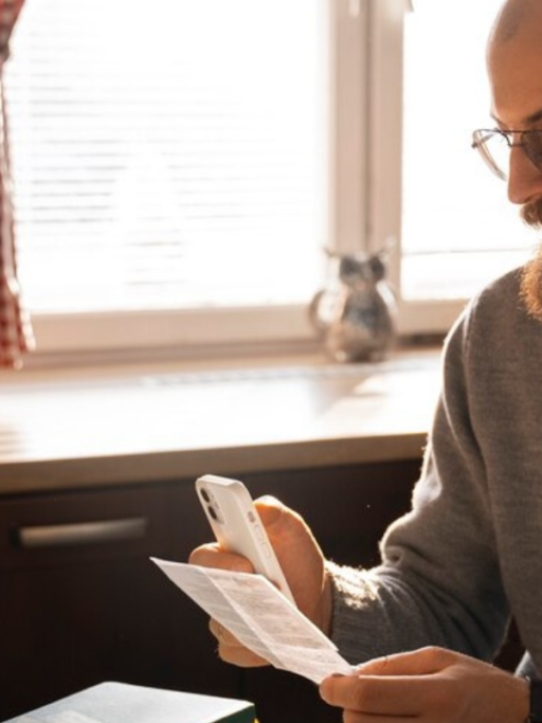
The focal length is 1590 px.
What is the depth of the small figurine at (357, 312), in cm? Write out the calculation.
Edges: (353, 252), (353, 362)
Physical size: about 19.3 cm
Size in pixels = 362 - 252 = 110 px
Depth = focal length * physical size / size in pixels = 1590 * 19.3 / 110 = 279.0 cm
